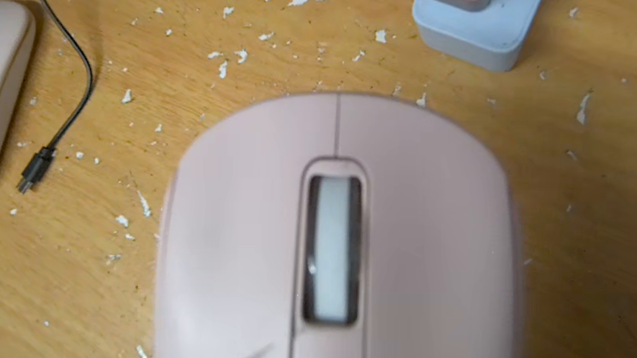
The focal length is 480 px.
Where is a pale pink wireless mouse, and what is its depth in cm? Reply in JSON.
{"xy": [335, 293], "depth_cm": 6.7}
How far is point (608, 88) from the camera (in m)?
0.19
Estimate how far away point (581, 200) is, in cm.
18.2
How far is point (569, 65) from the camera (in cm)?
19.5
